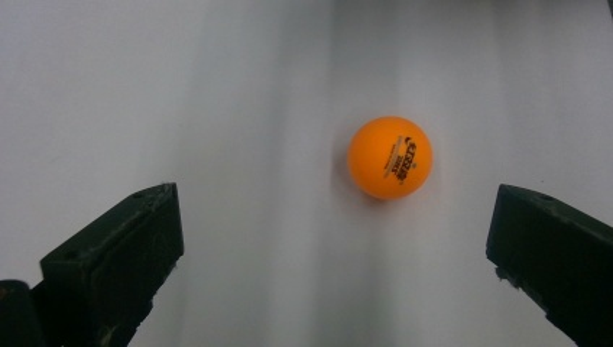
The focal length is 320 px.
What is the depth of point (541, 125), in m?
0.17
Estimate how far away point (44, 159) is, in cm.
20.7
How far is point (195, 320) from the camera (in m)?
0.17
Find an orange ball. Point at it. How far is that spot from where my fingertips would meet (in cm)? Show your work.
Where the fingertips would meet: pixel (333, 194), depth ~ 11.4 cm
Orange ball: pixel (391, 148), depth ~ 13.6 cm
Forward = object depth - fingertip depth = 13.6 - 11.4 = 2.2 cm
Right of the fingertips ~ 2.7 cm
Down from the fingertips ~ -1.9 cm
Distance = sqrt(forward**2 + right**2 + down**2) = sqrt(2.2**2 + 2.7**2 + (-1.9)**2) = 4.0 cm
